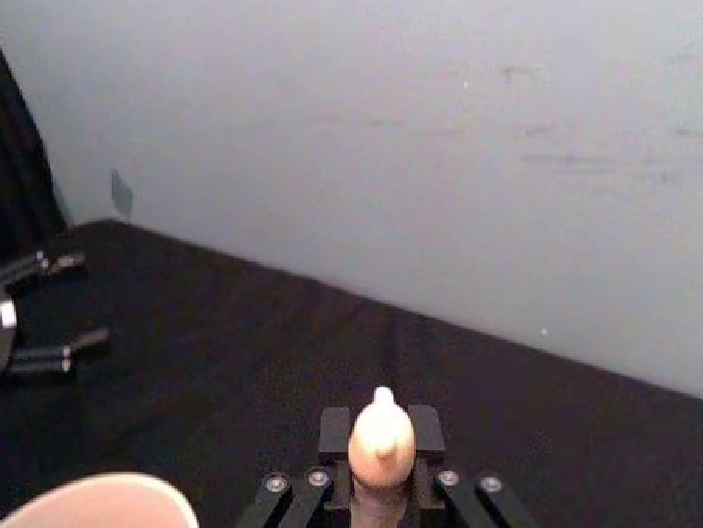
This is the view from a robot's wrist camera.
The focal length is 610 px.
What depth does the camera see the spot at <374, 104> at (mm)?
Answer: 481 mm, roughly.
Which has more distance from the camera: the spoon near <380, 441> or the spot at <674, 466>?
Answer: The spot at <674, 466> is farther.
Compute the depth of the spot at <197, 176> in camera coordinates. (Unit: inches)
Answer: 27.4 in, roughly.
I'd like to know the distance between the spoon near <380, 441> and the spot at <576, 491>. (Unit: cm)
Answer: Approximately 27.6 cm.
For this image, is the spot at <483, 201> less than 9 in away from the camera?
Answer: no
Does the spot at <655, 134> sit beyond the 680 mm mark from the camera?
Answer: no
